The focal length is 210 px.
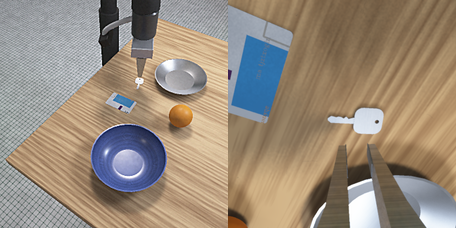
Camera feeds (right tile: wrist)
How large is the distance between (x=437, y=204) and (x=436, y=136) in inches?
3.33

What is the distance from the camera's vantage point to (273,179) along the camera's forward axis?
0.230m

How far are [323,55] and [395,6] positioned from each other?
0.221 feet

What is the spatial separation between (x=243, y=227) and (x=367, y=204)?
136mm

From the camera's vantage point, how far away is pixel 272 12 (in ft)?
0.527

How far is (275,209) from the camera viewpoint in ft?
0.821

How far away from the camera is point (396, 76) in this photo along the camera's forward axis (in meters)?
0.187

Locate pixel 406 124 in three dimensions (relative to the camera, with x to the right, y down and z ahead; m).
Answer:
(0.064, 0.011, 0.209)

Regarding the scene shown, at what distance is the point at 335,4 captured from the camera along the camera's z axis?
0.160 m

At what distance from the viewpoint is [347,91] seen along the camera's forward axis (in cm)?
19.1

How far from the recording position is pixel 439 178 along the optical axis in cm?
24.3

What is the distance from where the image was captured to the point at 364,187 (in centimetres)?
22.6

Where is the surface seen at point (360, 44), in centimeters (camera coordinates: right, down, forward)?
(1.5, -5.6, 17.4)

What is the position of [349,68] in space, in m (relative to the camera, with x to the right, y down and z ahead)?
(0.006, -0.039, 0.182)

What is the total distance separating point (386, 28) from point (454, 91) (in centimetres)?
8.8

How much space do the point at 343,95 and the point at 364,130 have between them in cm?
4.1

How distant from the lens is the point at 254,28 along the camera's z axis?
164mm
